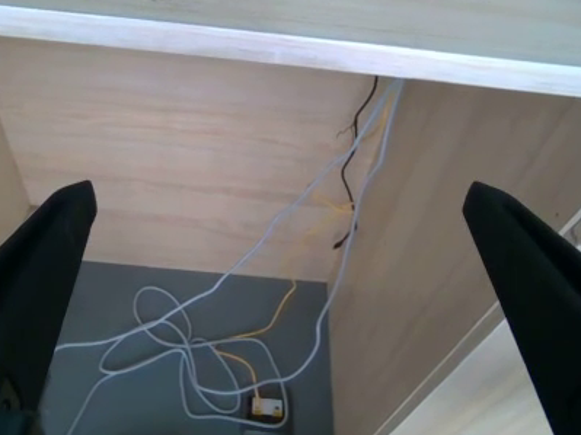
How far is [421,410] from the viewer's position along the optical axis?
0.720 meters

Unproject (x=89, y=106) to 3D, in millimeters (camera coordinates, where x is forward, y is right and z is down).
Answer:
(873, -362, -200)

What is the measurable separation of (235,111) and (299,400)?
65.7 cm

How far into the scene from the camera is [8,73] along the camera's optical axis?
0.812 metres

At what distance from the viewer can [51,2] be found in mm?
225

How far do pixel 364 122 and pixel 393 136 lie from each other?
5.8cm

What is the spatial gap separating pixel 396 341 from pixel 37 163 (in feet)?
2.505

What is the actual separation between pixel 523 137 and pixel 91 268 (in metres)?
1.072

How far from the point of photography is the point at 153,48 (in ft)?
0.751

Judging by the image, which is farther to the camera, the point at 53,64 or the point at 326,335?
the point at 326,335

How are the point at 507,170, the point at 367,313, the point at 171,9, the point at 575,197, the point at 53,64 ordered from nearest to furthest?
the point at 171,9, the point at 575,197, the point at 507,170, the point at 53,64, the point at 367,313

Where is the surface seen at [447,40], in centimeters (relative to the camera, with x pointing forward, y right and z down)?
(25.7, 7.9, -9.0)

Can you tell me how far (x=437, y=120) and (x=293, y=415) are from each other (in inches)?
28.52

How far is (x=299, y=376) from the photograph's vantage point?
1149mm

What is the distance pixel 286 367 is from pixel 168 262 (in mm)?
388

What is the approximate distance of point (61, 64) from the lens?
0.807 meters

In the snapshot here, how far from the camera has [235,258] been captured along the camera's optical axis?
48.26 inches

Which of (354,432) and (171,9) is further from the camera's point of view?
(354,432)

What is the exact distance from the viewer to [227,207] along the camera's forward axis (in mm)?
1084

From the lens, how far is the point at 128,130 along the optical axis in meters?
0.915

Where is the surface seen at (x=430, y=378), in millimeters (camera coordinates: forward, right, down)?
(670, 184, 213)

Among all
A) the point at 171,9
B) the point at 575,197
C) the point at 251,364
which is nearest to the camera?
the point at 171,9

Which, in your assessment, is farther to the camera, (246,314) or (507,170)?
(246,314)
